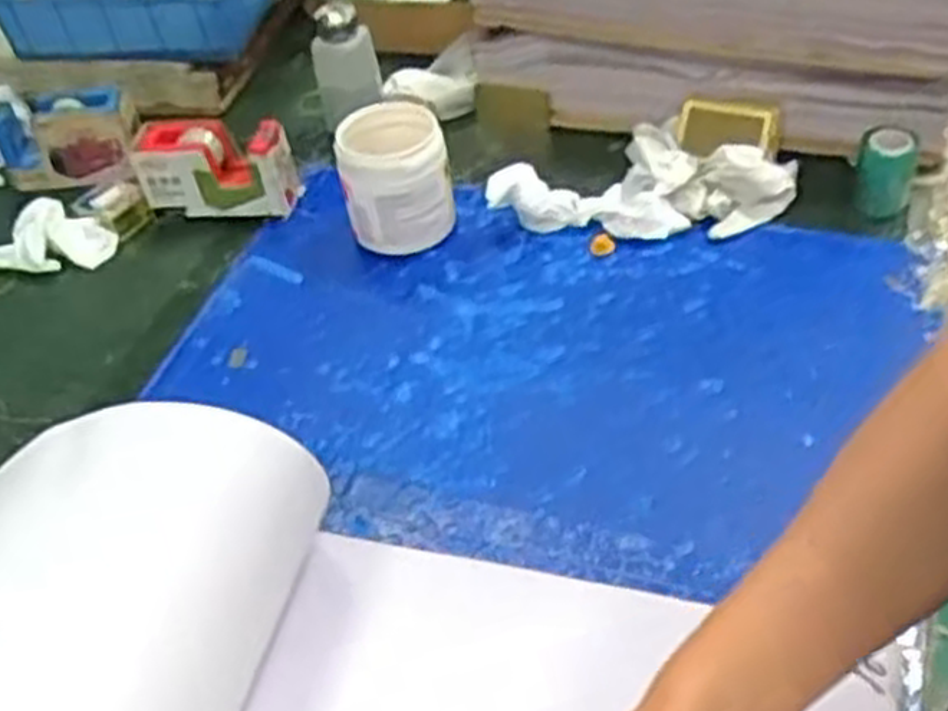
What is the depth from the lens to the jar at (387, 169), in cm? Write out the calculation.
Edge pixels: (394, 101), (394, 257)
True size across the view: about 14.1 cm
Size in pixels = 257 - 101 = 156 px
Focal length: about 1060 px
Depth = focal length * true size / size in pixels = 1060 * 14.1 / 156 = 95.8 cm
